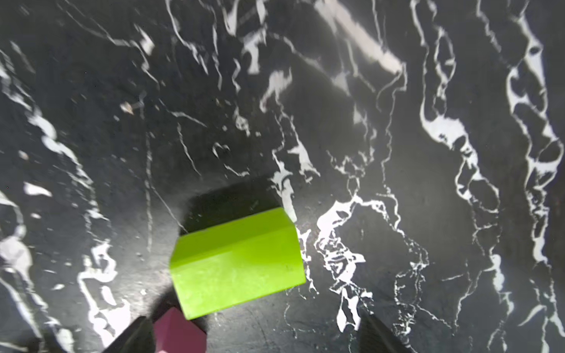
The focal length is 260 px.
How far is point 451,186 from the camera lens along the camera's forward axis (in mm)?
171

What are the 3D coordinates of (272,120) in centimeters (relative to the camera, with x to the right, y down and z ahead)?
(-0.6, -2.8, 13.8)

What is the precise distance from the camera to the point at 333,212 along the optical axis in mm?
157

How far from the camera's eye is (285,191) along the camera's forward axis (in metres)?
0.148

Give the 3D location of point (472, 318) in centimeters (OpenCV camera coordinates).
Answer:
(13.6, 9.6, 19.8)

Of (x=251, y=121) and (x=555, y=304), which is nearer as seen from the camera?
(x=251, y=121)

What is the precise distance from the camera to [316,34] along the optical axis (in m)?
0.135

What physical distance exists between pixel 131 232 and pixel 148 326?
2.34 inches

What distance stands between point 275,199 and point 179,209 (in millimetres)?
53

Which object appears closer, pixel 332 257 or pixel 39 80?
pixel 39 80

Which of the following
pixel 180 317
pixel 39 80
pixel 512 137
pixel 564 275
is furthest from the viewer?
pixel 564 275

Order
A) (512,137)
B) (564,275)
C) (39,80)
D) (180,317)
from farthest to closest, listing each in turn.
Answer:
(564,275) → (512,137) → (180,317) → (39,80)

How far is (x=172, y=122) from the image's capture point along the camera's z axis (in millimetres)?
127

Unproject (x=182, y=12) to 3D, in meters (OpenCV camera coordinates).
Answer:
(-0.048, -0.072, 0.119)

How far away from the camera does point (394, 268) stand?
0.174 m

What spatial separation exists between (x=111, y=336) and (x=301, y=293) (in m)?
0.115

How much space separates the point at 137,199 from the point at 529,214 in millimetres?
249

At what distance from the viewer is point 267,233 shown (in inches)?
4.70

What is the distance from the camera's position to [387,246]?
0.557ft

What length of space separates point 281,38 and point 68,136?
11.4 centimetres

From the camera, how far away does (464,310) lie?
194 mm

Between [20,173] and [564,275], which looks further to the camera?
[564,275]
